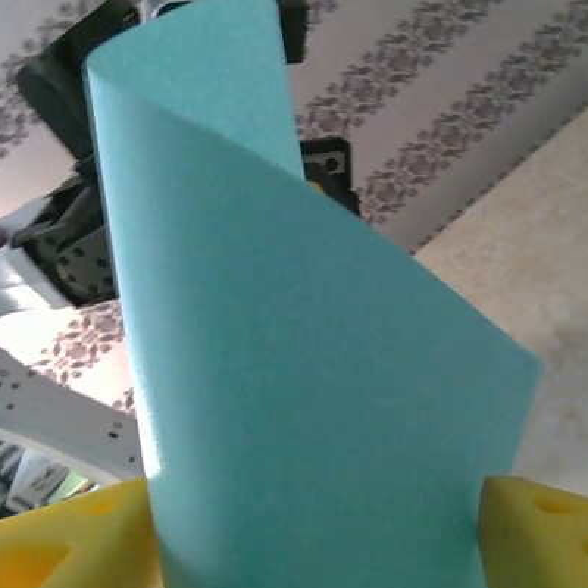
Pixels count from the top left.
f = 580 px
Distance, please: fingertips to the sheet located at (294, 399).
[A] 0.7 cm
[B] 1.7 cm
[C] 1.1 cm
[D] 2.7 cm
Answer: [D]
